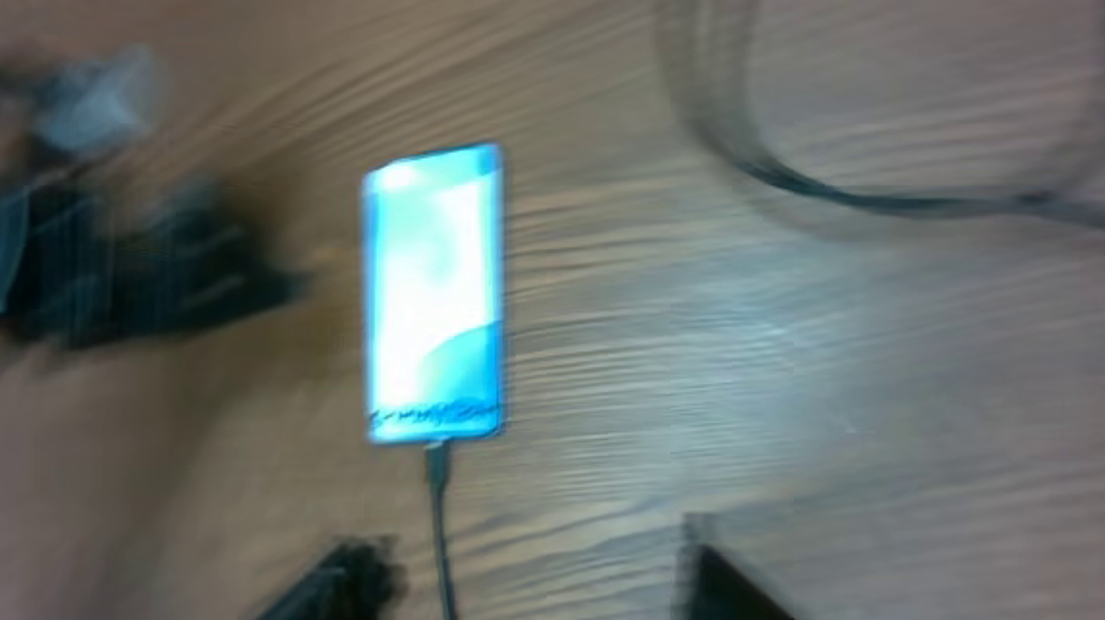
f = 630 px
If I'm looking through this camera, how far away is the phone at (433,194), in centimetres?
about 34.9 centimetres
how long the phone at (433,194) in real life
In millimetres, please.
about 160 millimetres
